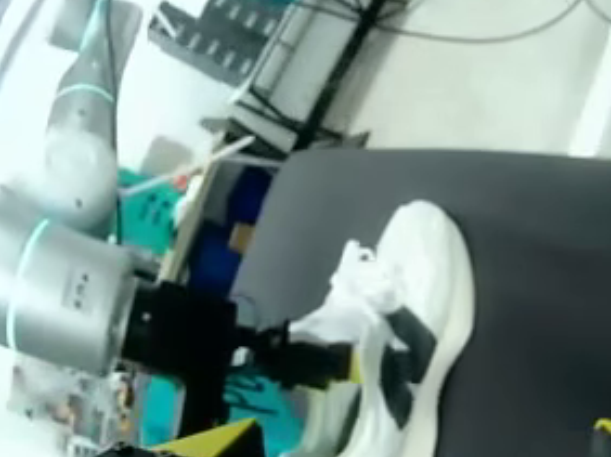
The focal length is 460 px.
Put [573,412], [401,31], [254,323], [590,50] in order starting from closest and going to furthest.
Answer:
[573,412] < [254,323] < [590,50] < [401,31]

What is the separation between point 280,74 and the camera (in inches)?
130.14

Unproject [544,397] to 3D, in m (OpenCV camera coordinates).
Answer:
(0.166, 0.122, 0.278)

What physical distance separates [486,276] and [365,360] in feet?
0.43

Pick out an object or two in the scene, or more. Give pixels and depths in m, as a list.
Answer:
- shoe [412,297]: 0.381 m

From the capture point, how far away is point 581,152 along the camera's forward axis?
1.21m

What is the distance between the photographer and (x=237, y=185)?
3060mm

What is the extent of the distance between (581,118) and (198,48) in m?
2.26

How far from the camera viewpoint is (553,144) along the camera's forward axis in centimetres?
136.8

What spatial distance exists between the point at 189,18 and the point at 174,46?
0.651 ft

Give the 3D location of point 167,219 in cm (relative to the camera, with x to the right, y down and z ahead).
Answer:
(-91.3, -6.4, 292.4)

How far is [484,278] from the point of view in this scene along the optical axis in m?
0.38

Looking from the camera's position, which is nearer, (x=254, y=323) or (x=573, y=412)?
(x=573, y=412)

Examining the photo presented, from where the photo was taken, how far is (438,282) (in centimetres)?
36.9

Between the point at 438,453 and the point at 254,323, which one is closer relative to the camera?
the point at 438,453

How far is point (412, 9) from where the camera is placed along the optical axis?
9.488 feet

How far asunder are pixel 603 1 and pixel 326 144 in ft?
6.74

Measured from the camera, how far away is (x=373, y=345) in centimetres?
35.4
